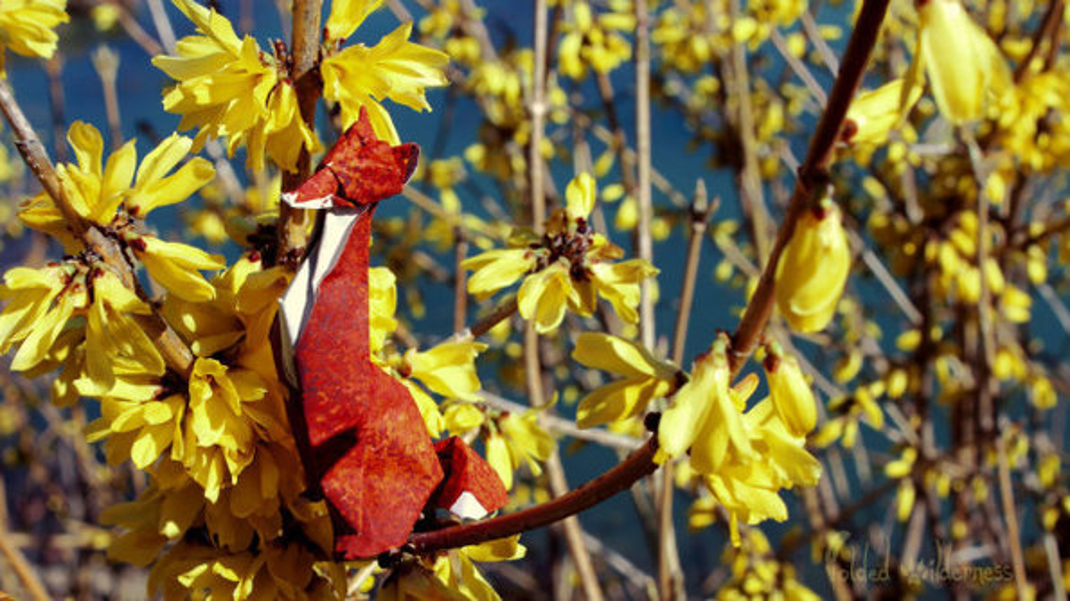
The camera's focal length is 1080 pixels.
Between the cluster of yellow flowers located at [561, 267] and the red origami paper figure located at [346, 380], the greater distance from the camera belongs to the cluster of yellow flowers.
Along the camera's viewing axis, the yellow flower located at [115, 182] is 18 centimetres out.
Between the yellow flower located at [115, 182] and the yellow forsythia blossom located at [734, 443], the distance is 11 centimetres.
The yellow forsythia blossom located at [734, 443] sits 16 centimetres from the camera.
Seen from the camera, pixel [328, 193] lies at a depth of 17 centimetres.
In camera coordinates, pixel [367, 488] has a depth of 18 centimetres.
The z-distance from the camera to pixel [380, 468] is 18 centimetres.
